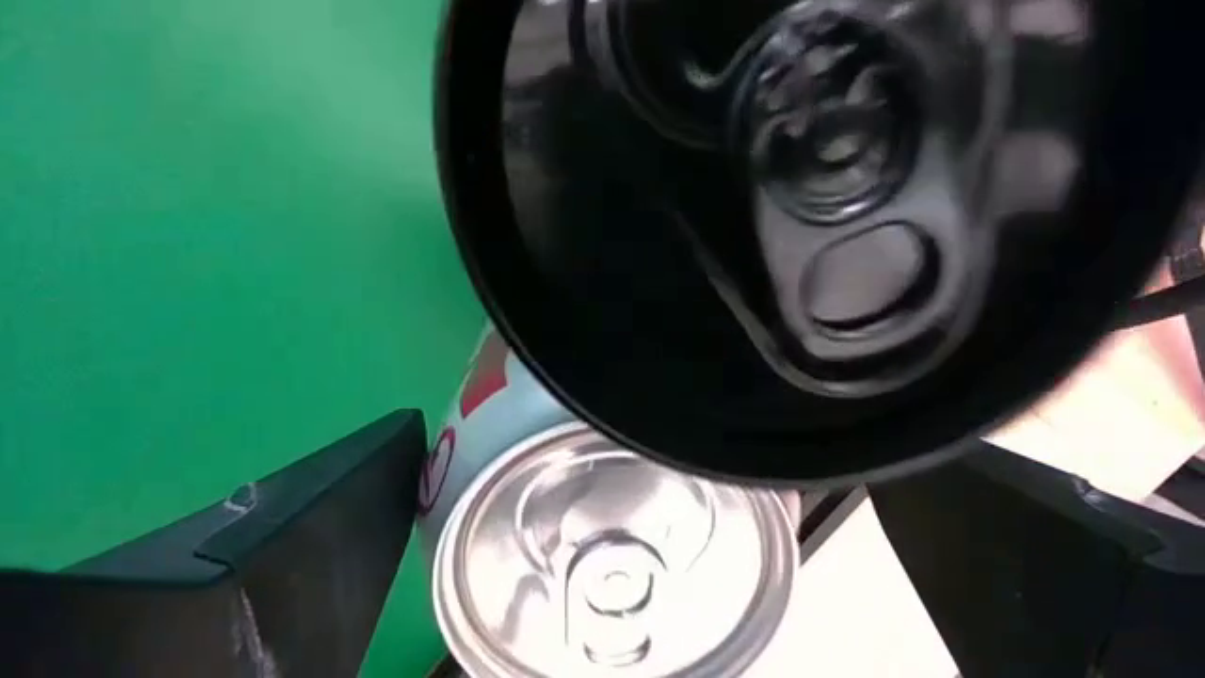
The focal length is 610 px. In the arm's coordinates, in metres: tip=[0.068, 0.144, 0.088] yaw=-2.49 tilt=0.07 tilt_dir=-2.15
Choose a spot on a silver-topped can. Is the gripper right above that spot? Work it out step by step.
Silver-topped can: at (612, 547)
Spot straight below the gripper: (654, 442)
Error right in the picture ≈ -0.009 m
Error up in the picture ≈ -0.006 m
Picture right, in the arm's axes = (cos(yaw), sin(yaw)) = (cos(-2.49), sin(-2.49)) = (-0.795, -0.606)
Picture up, in the arm's axes = (-sin(yaw), cos(yaw)) = (0.606, -0.795)
Move = error right * picture right + error up * picture up = -0.009 * (-0.795, -0.606) + (-0.006) * (0.606, -0.795) = (0.004, 0.010) m
Goal = tip + move = (0.068, 0.144) + (0.004, 0.010) = (0.072, 0.154) m
Distance to move = sqrt(0.004^2 + 0.010^2) = 0.011 m
Lined up (within 0.02 m)? 0.011 < 0.02, so yes
